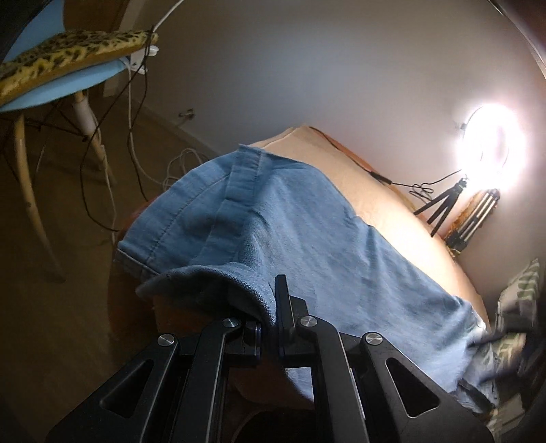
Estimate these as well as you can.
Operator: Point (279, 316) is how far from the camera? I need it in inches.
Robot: 3.2
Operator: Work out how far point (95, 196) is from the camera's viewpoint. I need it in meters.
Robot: 0.441
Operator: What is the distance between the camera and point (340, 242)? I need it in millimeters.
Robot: 198
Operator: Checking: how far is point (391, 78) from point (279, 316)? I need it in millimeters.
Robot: 663
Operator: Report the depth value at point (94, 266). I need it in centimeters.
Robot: 35.3
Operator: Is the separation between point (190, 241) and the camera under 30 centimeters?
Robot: yes
